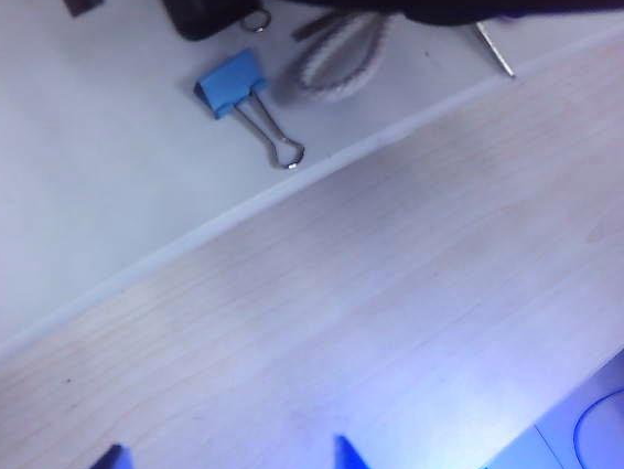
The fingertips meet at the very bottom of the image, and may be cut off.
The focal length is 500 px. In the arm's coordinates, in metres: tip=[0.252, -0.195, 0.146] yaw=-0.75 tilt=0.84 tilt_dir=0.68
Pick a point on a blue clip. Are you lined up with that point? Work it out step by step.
Blue clip: pixel (232, 84)
Where the gripper would land if it went straight down: (209, 433)
Gap right in the picture ≈ -0.002 m
Gap up in the picture ≈ 0.130 m
Picture right, in the arm's axes = (cos(yaw), sin(yaw)) = (cos(-0.75), sin(-0.75)) = (0.732, -0.682)
Picture up, in the arm's axes = (-sin(yaw), cos(yaw)) = (0.682, 0.732)
Move = gap right × picture right + gap up × picture up = -0.002 × (0.732, -0.682) + 0.130 × (0.682, 0.732) = (0.087, 0.097) m
Goal = tip + move = (0.252, -0.195) + (0.087, 0.097) = (0.339, -0.098) m
Length of the move = √(0.087² + 0.097²) = 0.130 m
Lined up (within 0.02 m)? 0.130 ≥ 0.02, so no
